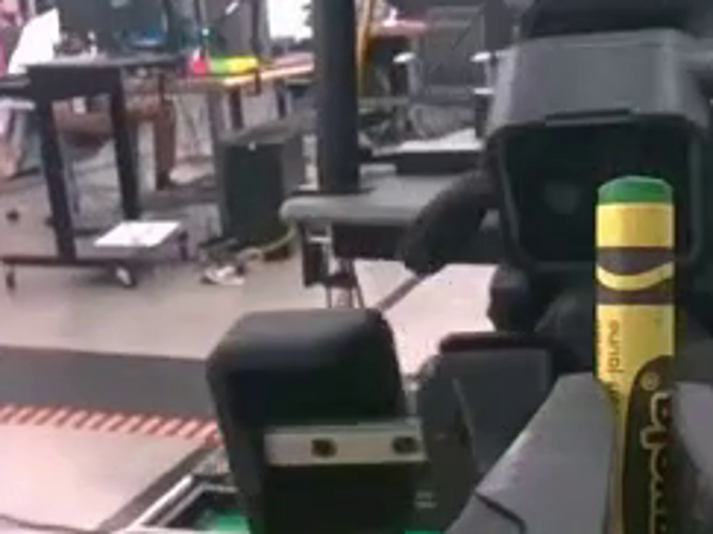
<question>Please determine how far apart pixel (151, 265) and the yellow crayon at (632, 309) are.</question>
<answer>15.4 feet.</answer>
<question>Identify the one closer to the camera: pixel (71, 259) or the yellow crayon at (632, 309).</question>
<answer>The yellow crayon at (632, 309).</answer>
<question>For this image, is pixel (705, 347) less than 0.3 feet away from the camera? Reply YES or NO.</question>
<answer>NO.</answer>
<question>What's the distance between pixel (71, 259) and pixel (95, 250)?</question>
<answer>0.3 feet.</answer>
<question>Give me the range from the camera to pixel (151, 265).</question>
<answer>15.4 feet.</answer>
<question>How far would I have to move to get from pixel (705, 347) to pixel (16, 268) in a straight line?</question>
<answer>16.3 feet.</answer>
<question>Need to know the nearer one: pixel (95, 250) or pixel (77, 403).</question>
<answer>Pixel (77, 403).</answer>
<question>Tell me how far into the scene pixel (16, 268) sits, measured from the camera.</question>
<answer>16.0 feet.</answer>
